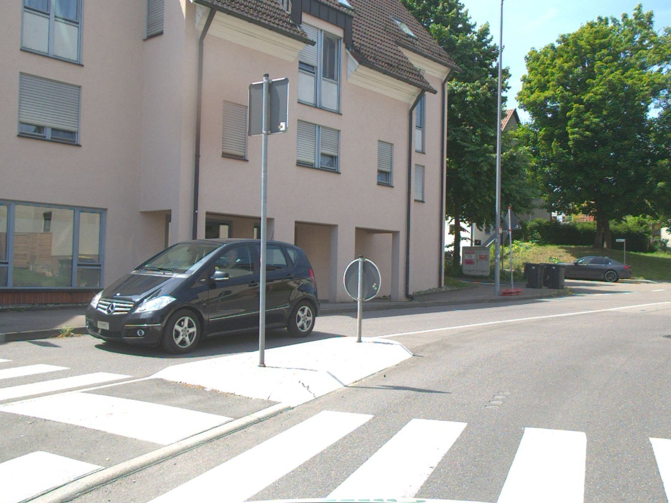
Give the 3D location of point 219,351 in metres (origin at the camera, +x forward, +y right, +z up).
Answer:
(9.73, -1.67, -1.36)

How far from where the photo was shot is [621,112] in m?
45.3

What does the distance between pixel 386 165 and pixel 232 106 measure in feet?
21.4

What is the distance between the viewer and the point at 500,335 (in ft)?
40.2

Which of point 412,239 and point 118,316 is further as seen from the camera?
point 412,239

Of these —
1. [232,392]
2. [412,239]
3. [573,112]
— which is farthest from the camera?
[573,112]

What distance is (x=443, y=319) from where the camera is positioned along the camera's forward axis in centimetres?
1504

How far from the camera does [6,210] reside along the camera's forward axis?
17.8 meters

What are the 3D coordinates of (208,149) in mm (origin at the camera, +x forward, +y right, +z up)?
(16697, -3143, 2409)

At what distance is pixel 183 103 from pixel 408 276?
32.2 ft

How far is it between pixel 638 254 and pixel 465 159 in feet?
94.6

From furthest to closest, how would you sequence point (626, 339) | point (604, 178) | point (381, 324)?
point (604, 178)
point (381, 324)
point (626, 339)

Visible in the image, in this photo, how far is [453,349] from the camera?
1038 cm

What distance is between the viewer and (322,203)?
1977cm

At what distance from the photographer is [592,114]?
45.1 metres

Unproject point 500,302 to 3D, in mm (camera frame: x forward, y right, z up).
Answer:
(21036, 5119, -1509)

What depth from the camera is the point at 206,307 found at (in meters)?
9.70

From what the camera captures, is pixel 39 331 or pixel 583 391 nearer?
pixel 583 391

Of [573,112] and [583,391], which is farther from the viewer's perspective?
[573,112]

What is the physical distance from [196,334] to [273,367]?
2.27 meters

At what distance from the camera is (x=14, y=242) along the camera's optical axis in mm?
15010

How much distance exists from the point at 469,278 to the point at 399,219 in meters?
12.9

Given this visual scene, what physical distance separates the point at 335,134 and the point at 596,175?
3057 cm
